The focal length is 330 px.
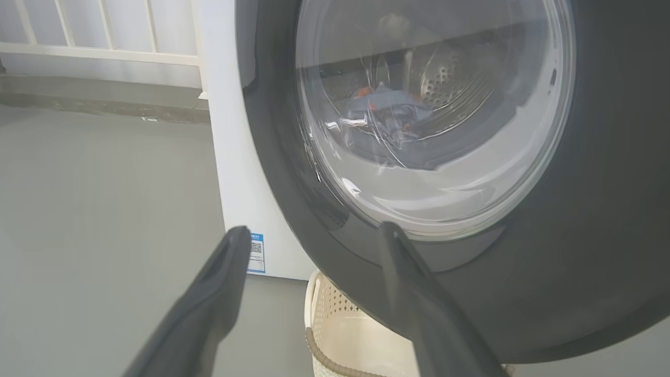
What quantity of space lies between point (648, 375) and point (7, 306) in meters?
1.22

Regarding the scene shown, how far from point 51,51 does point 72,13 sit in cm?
20.3

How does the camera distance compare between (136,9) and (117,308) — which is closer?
(117,308)

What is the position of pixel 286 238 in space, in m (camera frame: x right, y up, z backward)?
(-0.097, -0.102, -0.649)

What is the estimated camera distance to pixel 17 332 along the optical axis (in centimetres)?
51.6

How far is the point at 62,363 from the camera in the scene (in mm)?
489

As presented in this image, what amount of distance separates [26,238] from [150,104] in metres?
0.70

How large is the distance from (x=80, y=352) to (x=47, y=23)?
133.6 cm

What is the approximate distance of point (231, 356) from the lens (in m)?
0.55

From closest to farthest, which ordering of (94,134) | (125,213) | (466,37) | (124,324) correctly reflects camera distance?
(466,37) → (124,324) → (125,213) → (94,134)

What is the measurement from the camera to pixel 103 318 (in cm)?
56.8

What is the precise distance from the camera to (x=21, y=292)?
58.4 cm

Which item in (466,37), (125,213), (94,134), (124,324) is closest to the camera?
(466,37)

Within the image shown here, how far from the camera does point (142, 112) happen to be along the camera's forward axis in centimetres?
126.1

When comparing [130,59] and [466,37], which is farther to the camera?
[130,59]

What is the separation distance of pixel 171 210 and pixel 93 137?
0.57 meters

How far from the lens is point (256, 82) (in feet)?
1.52

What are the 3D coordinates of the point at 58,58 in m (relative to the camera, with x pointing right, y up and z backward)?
(-1.171, 0.554, -1.309)

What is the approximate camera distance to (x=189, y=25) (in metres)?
1.19

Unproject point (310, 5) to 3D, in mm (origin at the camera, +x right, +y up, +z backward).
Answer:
(-31, 239, -426)

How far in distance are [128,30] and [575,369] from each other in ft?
5.47

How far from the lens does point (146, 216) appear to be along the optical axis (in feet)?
2.71
